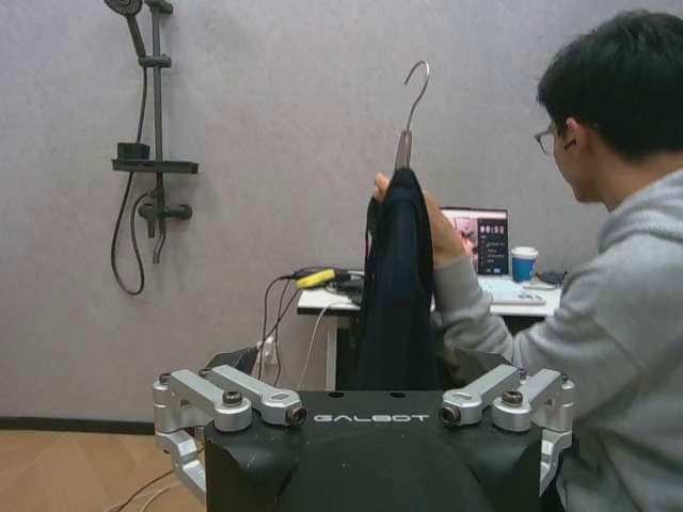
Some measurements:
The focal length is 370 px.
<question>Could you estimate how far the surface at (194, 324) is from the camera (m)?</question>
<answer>1.509 m</answer>
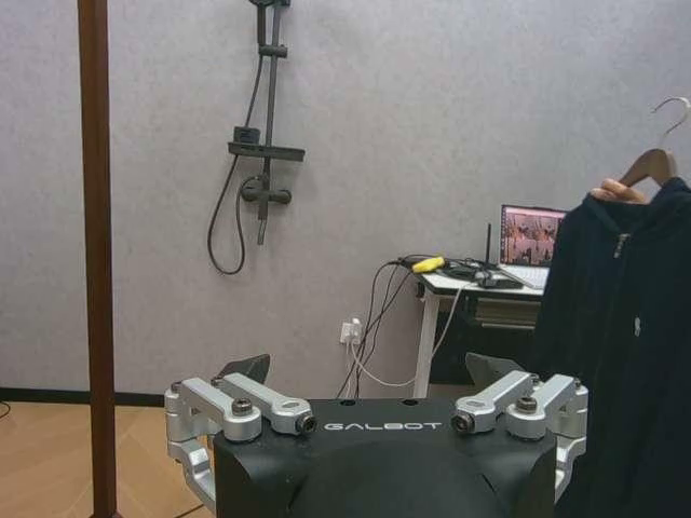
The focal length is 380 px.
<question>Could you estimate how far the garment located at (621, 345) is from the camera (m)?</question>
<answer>0.668 m</answer>
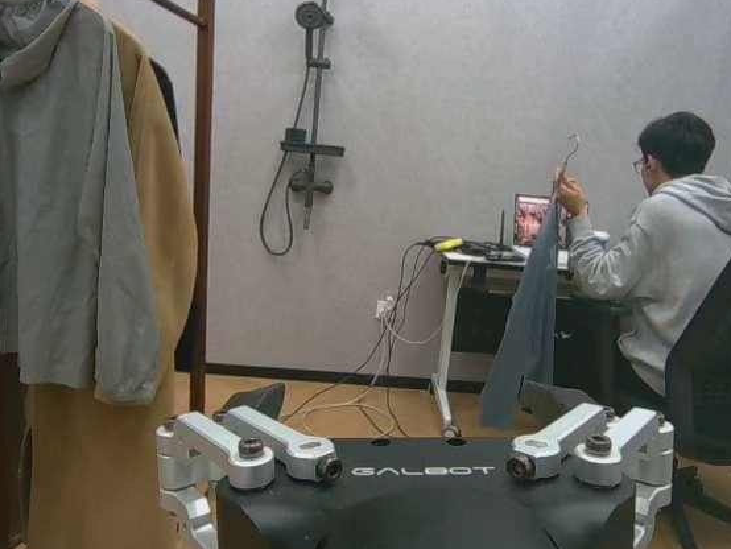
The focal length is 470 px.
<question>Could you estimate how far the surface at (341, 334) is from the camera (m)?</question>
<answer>2.309 m</answer>
